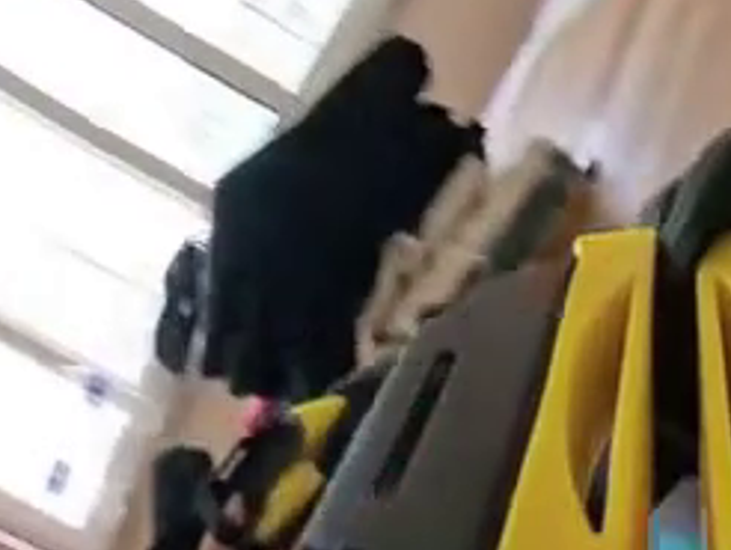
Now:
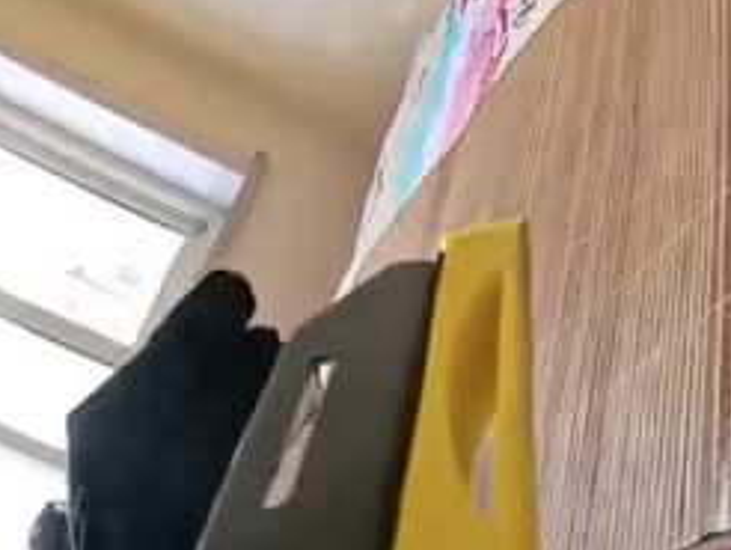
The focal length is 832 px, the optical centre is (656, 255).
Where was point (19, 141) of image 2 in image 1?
out of view
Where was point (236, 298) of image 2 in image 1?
[408, 68]
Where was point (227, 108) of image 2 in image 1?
out of view
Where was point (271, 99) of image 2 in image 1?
out of view
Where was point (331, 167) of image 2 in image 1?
out of view
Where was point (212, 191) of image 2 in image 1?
out of view
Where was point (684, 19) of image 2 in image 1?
out of view
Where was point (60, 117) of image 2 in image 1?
out of view
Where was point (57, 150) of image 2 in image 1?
out of view
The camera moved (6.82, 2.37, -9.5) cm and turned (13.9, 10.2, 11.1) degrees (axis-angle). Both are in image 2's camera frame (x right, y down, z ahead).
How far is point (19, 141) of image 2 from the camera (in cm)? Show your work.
Same point in image 1: out of view, so can't triangulate
Depth by eye ≈ 207.3 cm
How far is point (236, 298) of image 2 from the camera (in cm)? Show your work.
Same point in image 1: (408, 68)
Lens distortion: too large to triangulate
Depth by eye ≈ 102.3 cm
